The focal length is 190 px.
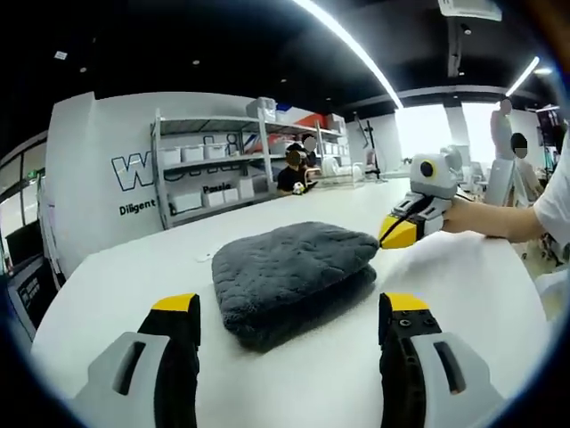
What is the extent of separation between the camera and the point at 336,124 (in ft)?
16.30

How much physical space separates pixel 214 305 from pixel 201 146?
95.26 inches

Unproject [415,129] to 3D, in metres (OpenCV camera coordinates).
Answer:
(3.977, -2.606, 4.470)

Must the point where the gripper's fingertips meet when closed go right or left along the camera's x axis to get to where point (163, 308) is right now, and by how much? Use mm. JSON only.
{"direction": "left", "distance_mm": 65}

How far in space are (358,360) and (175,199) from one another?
2416 mm

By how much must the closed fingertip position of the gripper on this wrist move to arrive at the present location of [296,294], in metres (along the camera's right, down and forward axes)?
(0.010, 0.025, 0.040)

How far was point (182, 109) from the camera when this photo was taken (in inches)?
88.52

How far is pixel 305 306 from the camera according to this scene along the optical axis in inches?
7.58

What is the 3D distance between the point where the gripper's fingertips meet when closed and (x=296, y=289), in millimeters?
48

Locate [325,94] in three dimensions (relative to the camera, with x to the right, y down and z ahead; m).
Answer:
(0.891, -2.812, 3.793)

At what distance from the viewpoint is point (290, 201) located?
1113 mm

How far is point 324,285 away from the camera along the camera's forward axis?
6.95 inches

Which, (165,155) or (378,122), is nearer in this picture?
(165,155)

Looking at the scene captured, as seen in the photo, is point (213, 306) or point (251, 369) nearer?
point (251, 369)

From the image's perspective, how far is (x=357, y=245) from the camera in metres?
0.20

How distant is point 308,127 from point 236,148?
1.62 metres

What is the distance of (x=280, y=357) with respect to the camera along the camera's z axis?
0.13 metres

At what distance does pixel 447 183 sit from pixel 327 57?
132.35 inches

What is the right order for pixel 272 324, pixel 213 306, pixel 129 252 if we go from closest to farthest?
pixel 272 324, pixel 213 306, pixel 129 252

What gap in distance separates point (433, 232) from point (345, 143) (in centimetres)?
555.4

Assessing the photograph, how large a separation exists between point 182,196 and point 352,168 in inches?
77.47

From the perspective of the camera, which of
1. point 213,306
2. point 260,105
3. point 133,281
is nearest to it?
point 213,306

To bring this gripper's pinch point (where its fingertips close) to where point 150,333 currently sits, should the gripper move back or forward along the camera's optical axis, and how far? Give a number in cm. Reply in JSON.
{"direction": "back", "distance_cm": 7.0}

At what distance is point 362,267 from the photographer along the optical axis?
0.641ft

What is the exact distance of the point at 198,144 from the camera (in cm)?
251.5

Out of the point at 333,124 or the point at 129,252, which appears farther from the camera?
the point at 333,124

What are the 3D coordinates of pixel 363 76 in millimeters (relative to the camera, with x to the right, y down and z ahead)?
(1648, -2978, 3056)
